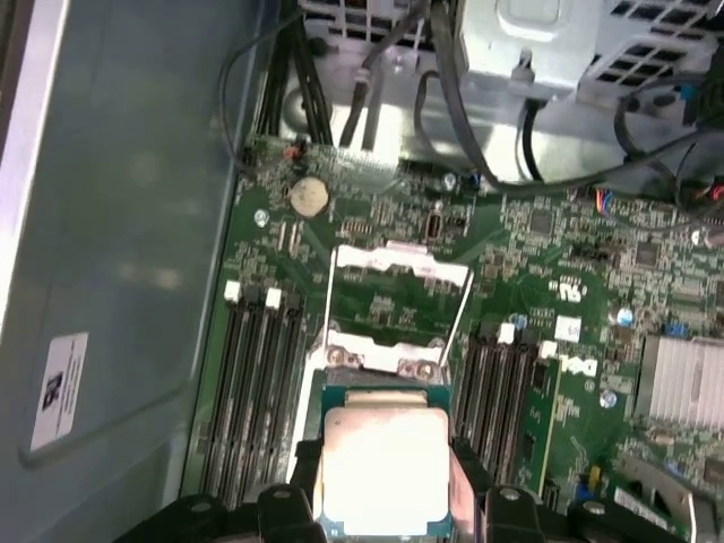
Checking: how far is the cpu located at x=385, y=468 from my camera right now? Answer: around 14.8 centimetres
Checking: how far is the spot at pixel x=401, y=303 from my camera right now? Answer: around 23.5 centimetres
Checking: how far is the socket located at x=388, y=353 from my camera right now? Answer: around 22.3 centimetres
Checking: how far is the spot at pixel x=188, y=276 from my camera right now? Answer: around 20.3 centimetres
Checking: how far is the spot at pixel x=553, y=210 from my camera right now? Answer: around 23.7 centimetres
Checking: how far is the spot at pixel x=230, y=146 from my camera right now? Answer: around 20.7 centimetres
